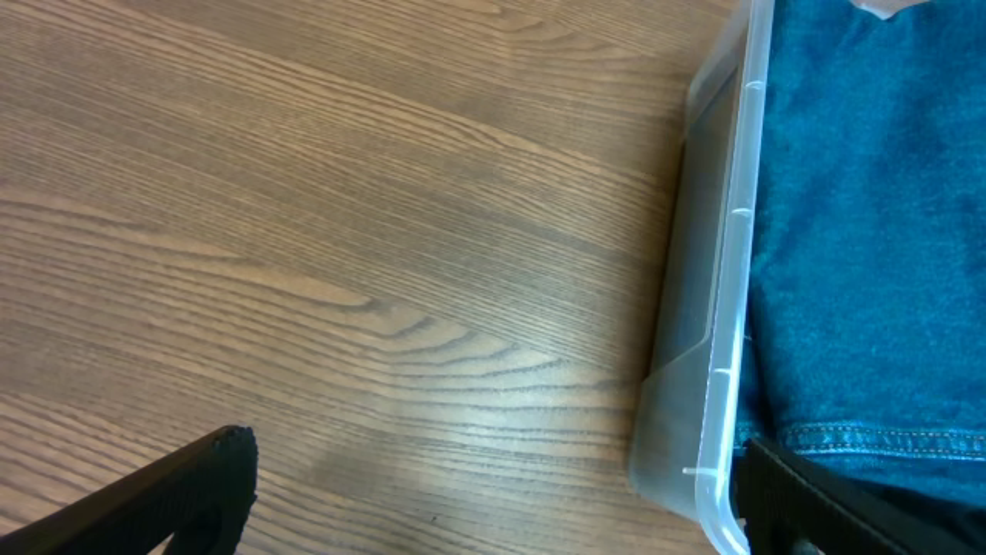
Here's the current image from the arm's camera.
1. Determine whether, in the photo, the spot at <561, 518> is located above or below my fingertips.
The spot at <561, 518> appears below the fingertips in the photo.
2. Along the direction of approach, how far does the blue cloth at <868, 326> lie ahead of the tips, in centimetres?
Roughly 14.7 cm.
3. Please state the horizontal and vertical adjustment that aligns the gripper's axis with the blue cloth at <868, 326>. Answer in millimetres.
You'd move 191 mm to the right and 61 mm down.
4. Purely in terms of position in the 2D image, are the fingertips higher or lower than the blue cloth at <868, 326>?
The fingertips are lower in the 2D image.
